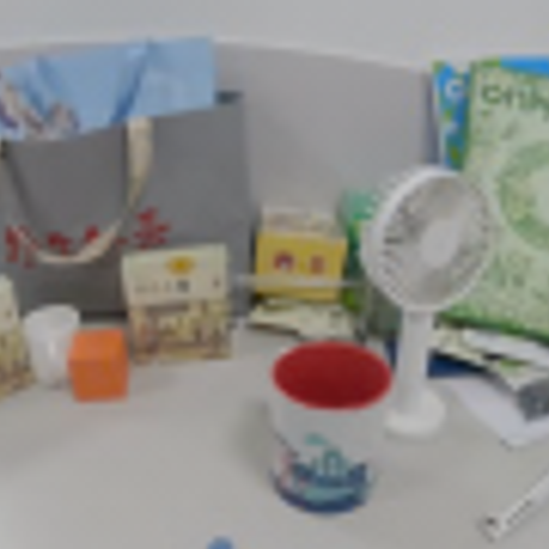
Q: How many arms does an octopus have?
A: Eight arms
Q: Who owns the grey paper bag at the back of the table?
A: I can't tell who owns the bag from the photo.
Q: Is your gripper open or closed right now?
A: I can't tell, because my gripper isn't visible in this photo.
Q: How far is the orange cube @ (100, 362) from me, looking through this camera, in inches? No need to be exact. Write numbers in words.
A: eighteen inches
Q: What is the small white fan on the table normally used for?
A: It is normally used to blow air to keep someone cool.
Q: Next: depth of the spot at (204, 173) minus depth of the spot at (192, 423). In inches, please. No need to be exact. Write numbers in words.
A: three inches
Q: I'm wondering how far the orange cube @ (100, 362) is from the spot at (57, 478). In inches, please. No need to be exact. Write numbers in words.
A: five inches
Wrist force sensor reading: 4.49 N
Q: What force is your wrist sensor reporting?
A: 4.49 N
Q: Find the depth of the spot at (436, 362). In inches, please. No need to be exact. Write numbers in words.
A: twenty-one inches
